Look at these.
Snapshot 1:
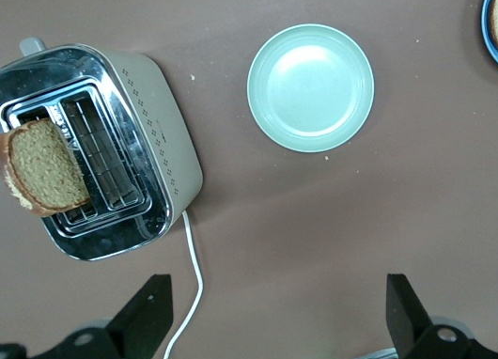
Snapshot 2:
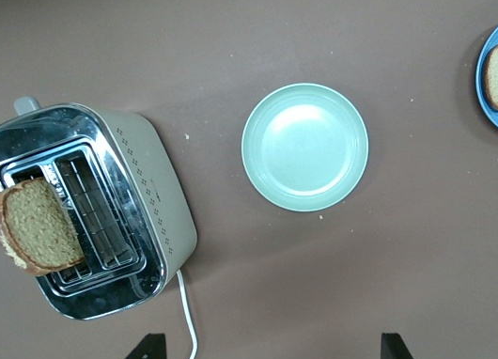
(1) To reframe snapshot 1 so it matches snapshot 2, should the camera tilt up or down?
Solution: Up.
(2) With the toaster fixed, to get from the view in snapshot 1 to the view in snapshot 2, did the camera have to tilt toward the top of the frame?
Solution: Yes.
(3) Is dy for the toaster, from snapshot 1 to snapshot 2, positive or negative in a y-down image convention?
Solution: Positive.
